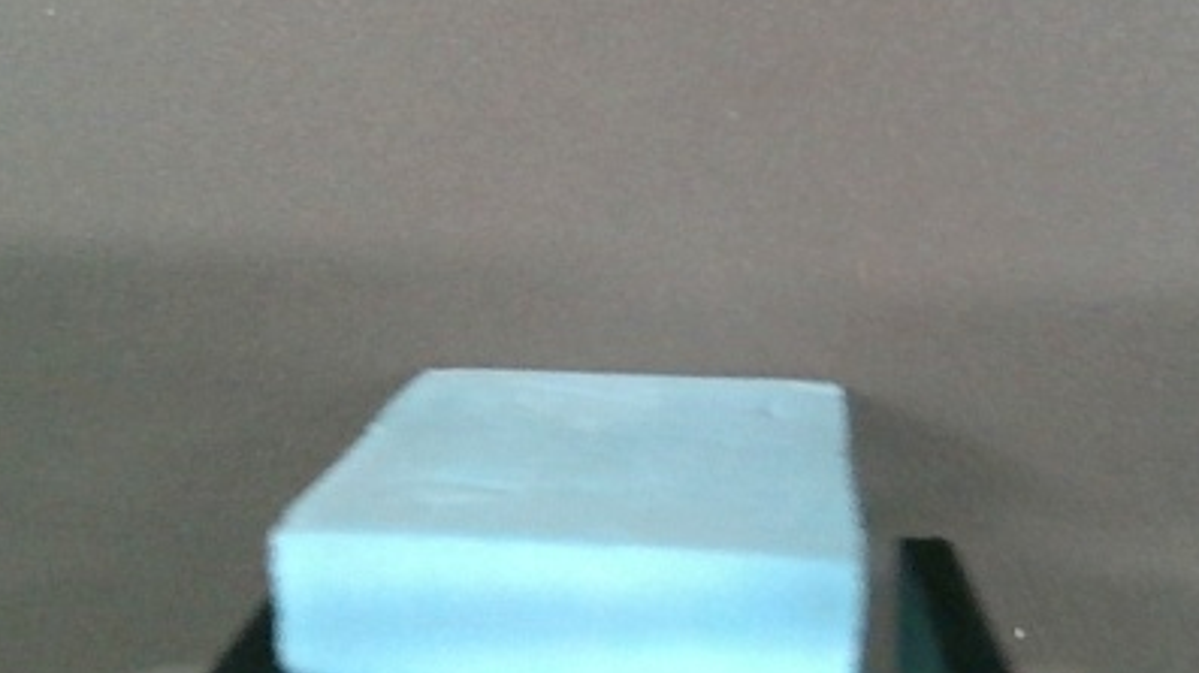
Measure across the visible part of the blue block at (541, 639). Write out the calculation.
Physical size: about 5.7 cm
Edge pixels: (279, 639), (862, 639)
Size in pixels = 862 - 279 = 583 px
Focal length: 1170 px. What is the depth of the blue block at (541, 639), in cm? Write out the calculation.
Depth = focal length * physical size / size in pixels = 1170 * 5.7 / 583 = 11.4 cm
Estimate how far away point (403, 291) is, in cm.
17.6
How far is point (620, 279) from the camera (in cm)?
17.4
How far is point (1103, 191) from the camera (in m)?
0.170
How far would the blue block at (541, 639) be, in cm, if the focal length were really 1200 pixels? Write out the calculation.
Depth = focal length * physical size / size in pixels = 1200 * 5.7 / 583 = 11.7 cm
